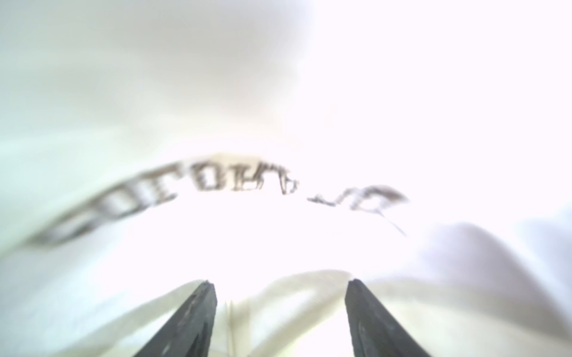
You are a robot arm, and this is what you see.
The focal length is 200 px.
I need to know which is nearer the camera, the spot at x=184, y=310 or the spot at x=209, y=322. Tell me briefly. The spot at x=184, y=310 is the nearer one.
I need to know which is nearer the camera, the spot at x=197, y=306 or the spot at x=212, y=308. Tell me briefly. The spot at x=197, y=306 is the nearer one.
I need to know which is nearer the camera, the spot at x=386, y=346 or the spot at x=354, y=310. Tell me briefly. The spot at x=386, y=346 is the nearer one.
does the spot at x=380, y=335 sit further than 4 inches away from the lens No.
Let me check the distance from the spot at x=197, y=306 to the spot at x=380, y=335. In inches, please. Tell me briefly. Best guess: 2.6 inches.
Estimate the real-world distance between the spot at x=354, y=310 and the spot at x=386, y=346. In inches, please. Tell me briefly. That's roughly 1.0 inches.
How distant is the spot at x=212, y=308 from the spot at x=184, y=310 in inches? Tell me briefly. It's about 1.2 inches.
